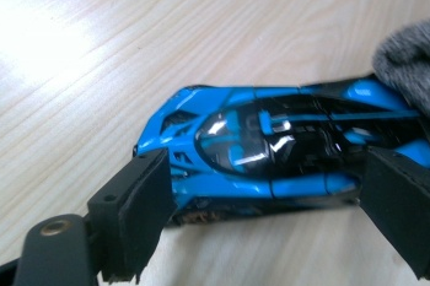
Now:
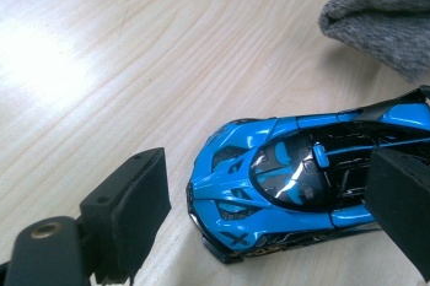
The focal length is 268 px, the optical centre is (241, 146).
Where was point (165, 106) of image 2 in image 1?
[151, 73]
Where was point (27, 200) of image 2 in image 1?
[6, 156]
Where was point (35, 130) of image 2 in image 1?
[19, 90]
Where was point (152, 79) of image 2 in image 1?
[141, 47]
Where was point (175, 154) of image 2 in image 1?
hidden
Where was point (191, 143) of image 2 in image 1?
hidden
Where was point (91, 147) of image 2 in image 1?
[74, 109]
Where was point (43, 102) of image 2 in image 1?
[30, 64]
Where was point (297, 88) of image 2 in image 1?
[288, 62]
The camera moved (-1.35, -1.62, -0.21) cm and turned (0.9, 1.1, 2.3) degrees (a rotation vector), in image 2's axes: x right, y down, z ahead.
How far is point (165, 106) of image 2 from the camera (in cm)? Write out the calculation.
Match in image 1: (151, 73)
Lens distortion: small
Without the rotation = (151, 73) rotated by (-0.9, -1.1, -2.3) degrees = (143, 81)
Disparity in y = 81 - 106 = -25 px
Pixels from centre = 81 - 146 = -65 px
Depth = (focal length · move down - pixels from centre · move ahead) / disparity = (268 · (-1.62) - (-65) · (-0.21)) / (-25) = (-434.16 - 13.65) / (-25) = -447.81 / (-25) = 17.9 cm
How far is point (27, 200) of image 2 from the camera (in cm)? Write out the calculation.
Match in image 1: (6, 156)
Lens distortion: small
Without the rotation = (6, 156) rotated by (-0.9, -1.1, -2.3) degrees = (-3, 170)
Disparity in x = -3 - 27 = -30 px
Pixels from centre = -3 - 241 = -244 px
Depth = (focal length · move right - pixels from centre · move ahead) / disparity = (268 · (-1.35) - (-244) · (-0.21)) / (-30) = (-361.8 - 51.24) / (-30) = -413.04 / (-30) = 13.8 cm
